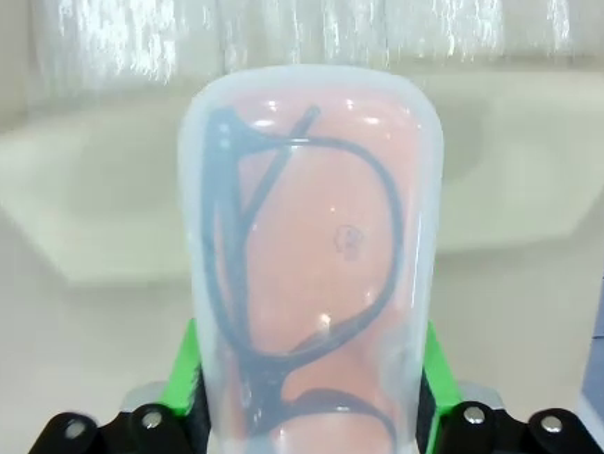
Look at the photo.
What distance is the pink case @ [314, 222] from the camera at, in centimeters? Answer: 11.3 cm.
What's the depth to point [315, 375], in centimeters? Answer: 12.1 cm.
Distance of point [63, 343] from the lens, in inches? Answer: 14.2 in.
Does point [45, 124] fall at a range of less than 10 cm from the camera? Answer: No.
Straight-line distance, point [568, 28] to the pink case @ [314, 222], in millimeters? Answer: 242 mm.
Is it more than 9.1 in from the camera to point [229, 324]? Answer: No.
